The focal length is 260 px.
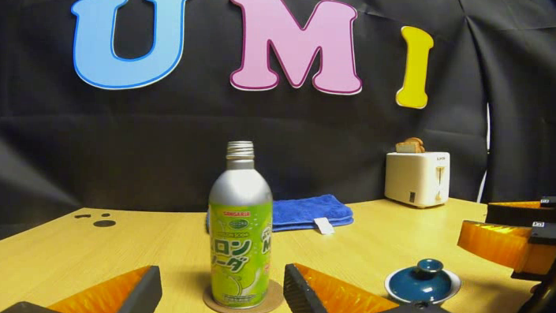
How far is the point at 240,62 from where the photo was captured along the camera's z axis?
546 mm

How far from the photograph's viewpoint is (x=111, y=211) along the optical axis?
1.846 ft

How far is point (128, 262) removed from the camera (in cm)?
30.4

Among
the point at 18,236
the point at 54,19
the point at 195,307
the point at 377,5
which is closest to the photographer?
the point at 195,307

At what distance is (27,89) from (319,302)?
2.523 ft

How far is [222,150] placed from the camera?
23.48 inches

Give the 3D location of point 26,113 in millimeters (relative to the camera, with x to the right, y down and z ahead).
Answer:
(-641, -128, 399)

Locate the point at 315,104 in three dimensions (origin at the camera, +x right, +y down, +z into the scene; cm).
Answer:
(9.8, -14.9, 62.9)

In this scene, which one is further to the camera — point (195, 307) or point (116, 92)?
point (116, 92)

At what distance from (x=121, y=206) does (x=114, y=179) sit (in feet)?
0.306

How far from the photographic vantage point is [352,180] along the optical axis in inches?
28.92

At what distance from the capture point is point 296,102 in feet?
2.011

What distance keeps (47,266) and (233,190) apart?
0.325 metres

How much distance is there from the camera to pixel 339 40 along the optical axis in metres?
0.593

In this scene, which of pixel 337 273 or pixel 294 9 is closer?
pixel 337 273

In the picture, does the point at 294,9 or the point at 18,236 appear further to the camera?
the point at 294,9

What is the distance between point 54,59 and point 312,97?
67.9cm

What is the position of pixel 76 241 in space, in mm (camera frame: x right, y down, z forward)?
(-369, 193, 339)

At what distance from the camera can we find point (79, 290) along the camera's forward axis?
193 millimetres

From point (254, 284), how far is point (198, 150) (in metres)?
0.427

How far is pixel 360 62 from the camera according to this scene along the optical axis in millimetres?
631

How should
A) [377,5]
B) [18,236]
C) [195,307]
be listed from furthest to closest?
[377,5]
[18,236]
[195,307]

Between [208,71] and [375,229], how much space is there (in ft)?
1.789
